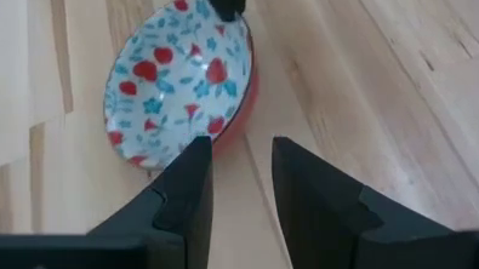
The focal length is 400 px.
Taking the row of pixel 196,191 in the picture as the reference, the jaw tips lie above it.
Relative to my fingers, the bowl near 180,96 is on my left.
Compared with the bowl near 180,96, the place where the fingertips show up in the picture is lower.
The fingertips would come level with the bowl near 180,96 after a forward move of 17cm.
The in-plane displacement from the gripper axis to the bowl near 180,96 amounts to 3cm to the left and 5cm down.
